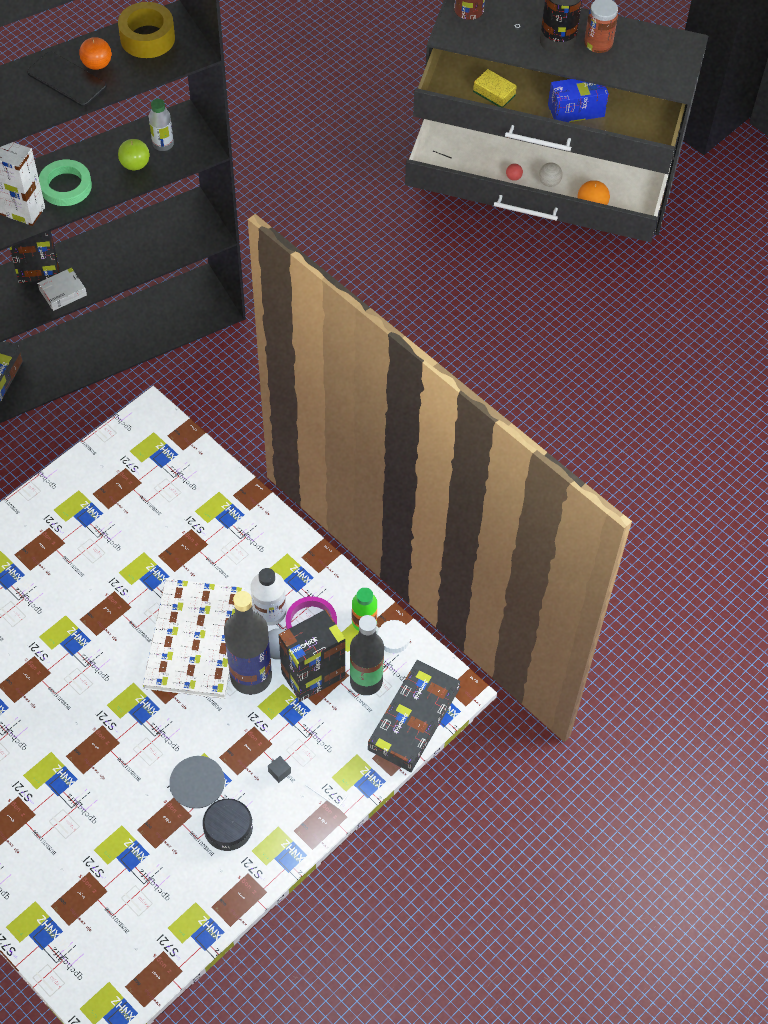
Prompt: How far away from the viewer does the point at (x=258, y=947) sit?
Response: around 3.5 metres

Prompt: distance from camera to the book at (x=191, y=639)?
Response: around 3.1 metres

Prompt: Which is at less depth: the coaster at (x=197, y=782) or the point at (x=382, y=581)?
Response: the coaster at (x=197, y=782)

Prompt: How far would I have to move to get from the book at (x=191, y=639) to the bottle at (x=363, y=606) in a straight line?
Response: around 0.3 metres

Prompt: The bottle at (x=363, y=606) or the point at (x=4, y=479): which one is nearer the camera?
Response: the bottle at (x=363, y=606)

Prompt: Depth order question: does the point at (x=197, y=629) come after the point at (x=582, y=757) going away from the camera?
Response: no

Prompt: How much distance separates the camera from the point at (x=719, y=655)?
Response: around 3.9 metres

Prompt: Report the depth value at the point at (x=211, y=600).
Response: around 3.2 metres

